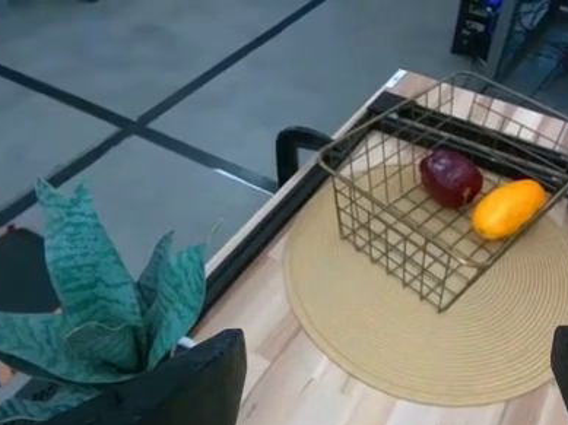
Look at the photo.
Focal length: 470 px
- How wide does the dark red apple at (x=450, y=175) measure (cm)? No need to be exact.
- about 8 centimetres
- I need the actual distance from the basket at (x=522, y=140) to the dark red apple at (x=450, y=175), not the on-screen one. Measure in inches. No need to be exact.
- about 8 inches
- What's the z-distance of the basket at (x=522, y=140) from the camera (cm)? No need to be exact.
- about 73 centimetres
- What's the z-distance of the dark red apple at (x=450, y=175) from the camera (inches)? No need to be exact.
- about 24 inches
